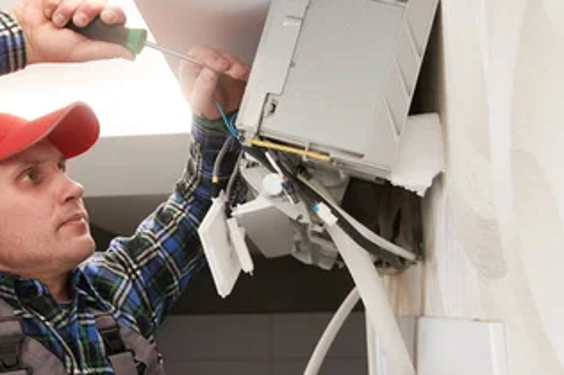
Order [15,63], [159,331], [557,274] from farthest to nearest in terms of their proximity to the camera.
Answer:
[159,331], [15,63], [557,274]

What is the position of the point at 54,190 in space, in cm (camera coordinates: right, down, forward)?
(-39, 0, 136)

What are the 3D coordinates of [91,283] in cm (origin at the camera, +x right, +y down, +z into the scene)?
(-35, 18, 148)

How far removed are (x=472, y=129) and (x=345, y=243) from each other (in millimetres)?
304

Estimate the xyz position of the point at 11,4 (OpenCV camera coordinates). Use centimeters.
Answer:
(-61, -42, 178)

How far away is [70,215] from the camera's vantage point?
1.34 meters

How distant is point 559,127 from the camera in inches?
19.6

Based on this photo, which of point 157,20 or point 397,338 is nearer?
point 397,338

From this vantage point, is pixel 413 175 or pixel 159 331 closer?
pixel 413 175

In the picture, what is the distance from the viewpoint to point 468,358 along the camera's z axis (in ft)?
2.44

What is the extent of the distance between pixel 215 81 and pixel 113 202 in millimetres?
1623

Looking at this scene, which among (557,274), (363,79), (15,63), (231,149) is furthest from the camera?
(231,149)

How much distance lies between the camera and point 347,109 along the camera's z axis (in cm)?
92

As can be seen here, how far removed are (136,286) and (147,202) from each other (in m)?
1.33

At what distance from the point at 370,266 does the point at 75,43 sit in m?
0.51

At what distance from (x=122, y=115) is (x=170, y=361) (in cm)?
183

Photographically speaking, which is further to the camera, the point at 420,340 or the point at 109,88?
the point at 109,88

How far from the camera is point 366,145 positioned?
2.94 feet

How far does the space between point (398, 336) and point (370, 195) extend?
0.44m

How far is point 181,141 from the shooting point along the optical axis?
2335 mm

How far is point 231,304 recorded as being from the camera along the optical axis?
3.90 metres

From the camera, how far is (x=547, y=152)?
523 mm

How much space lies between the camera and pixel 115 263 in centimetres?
155
